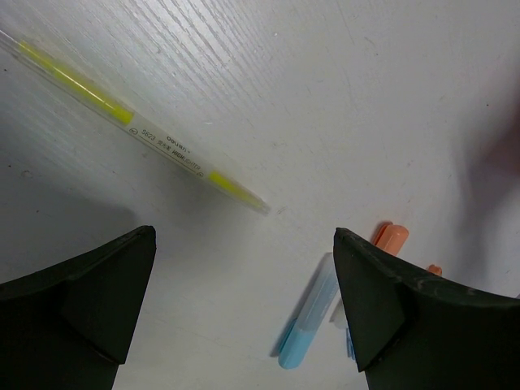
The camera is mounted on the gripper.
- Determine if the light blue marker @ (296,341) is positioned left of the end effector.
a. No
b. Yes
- a
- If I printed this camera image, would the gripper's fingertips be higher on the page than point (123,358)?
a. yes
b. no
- a
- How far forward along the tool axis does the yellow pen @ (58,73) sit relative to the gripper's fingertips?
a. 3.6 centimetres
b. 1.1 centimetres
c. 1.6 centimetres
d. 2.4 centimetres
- a
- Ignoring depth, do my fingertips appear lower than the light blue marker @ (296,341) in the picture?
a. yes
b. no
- b
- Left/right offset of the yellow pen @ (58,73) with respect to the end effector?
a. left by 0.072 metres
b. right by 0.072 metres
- a
